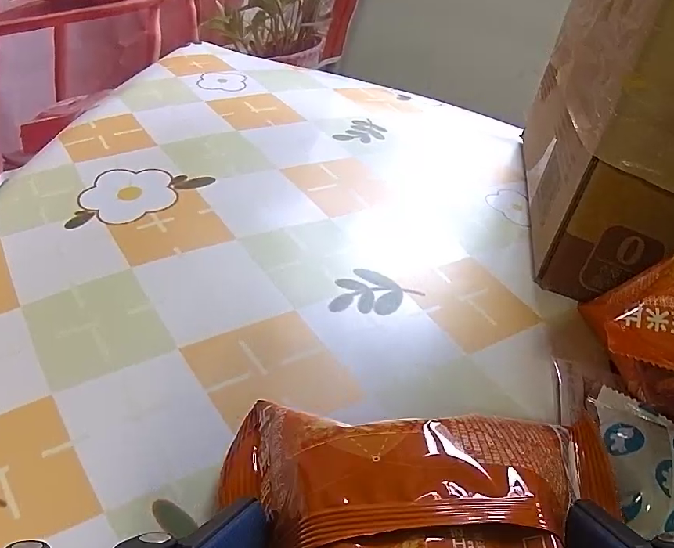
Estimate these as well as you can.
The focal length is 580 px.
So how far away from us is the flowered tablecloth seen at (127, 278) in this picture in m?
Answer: 0.231 m.
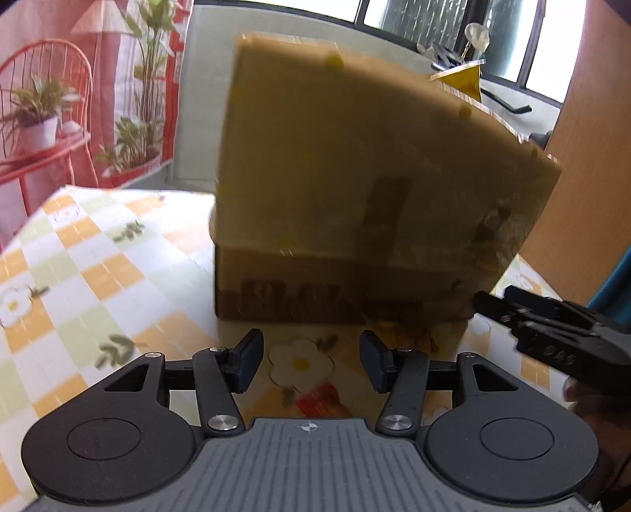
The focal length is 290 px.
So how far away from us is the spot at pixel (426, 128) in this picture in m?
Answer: 0.129 m.
